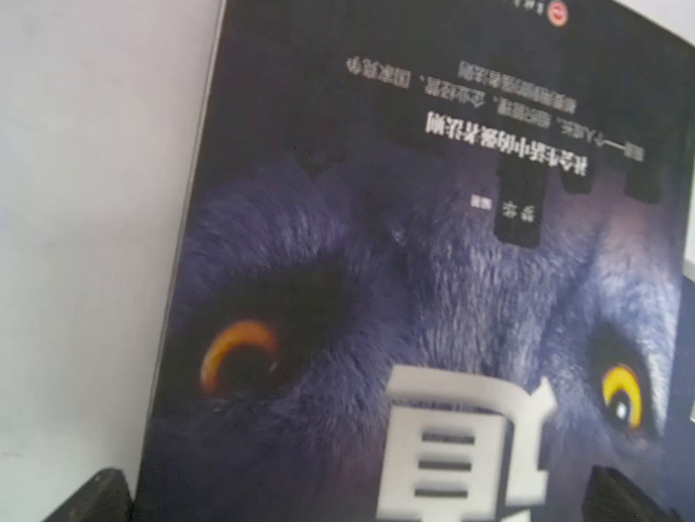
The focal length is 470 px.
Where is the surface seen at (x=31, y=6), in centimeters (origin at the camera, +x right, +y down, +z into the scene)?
(-7.1, -5.4, 10.2)

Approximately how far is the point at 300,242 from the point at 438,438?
0.167ft

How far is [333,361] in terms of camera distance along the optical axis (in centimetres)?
9.9

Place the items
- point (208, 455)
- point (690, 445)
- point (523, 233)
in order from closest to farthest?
point (208, 455) → point (523, 233) → point (690, 445)

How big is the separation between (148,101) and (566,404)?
125 mm

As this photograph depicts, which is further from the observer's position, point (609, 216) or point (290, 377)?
point (609, 216)

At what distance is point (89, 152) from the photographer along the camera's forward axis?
11.0cm

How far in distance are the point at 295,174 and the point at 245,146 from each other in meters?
0.011

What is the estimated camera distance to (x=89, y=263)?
0.113 metres

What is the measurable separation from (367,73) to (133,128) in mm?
59

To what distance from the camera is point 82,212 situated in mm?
111

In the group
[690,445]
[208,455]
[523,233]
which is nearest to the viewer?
[208,455]

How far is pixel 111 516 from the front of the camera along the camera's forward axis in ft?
0.295

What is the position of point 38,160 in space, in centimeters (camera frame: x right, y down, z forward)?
(-7.1, -2.2, 10.6)

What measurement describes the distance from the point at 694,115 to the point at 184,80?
145mm

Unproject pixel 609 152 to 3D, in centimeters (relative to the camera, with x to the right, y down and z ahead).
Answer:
(7.0, -2.7, 12.4)

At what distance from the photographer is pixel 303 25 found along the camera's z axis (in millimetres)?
97

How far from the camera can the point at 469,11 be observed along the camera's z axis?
110mm

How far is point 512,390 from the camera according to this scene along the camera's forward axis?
11.4cm

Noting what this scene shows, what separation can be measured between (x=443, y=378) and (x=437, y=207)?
0.036 metres

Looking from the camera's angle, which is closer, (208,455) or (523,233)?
(208,455)

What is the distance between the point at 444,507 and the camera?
10.8 cm
